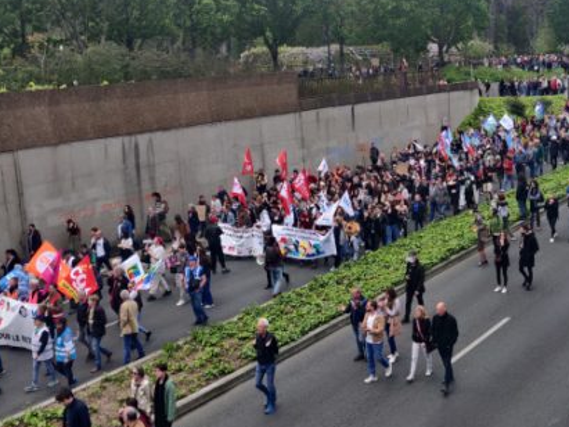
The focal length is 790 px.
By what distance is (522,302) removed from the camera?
17.6 m

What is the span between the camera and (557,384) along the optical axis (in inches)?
519

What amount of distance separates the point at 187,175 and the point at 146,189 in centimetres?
197

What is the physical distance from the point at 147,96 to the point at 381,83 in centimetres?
1595

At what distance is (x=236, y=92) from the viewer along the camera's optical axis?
3112 centimetres

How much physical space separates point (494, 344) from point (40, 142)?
50.6 feet

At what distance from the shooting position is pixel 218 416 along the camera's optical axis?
536 inches

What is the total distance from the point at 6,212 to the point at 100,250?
3.02m

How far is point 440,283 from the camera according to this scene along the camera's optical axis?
65.2ft

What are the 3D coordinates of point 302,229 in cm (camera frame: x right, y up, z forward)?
(53, -46, 2269)

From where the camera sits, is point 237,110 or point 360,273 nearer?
point 360,273

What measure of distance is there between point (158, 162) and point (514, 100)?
1073 inches

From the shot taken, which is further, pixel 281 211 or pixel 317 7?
pixel 317 7

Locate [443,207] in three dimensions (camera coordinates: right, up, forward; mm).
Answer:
(5585, 215, 27229)

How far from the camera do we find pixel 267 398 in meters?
13.5

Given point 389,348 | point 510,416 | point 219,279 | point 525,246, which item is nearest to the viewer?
point 510,416

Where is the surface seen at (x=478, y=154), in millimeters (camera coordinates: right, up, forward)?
(8078, 2452, 32181)

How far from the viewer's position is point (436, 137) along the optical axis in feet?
145

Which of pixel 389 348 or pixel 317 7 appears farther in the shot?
pixel 317 7

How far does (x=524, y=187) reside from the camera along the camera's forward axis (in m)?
25.2

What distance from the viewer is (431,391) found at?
13557 mm

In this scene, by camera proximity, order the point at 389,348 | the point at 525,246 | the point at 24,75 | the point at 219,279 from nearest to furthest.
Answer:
1. the point at 389,348
2. the point at 525,246
3. the point at 219,279
4. the point at 24,75

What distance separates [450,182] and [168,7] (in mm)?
16956
